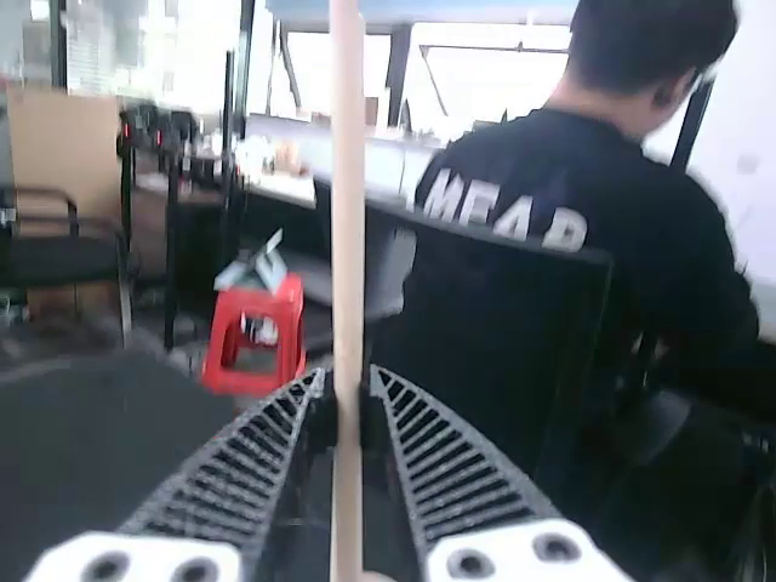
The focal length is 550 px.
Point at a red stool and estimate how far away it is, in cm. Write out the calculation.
Position in the image: (238, 302)
Opposite edges: (254, 290), (254, 395)
Span in the image = 395 − 290 = 105 px
Real span ≈ 25.2 cm
Depth = focal length × real span / span in the image = 550 × 25.2 / 105 = 132.0 cm
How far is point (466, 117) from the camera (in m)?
1.73
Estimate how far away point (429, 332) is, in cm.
68.6
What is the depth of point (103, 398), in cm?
51.2
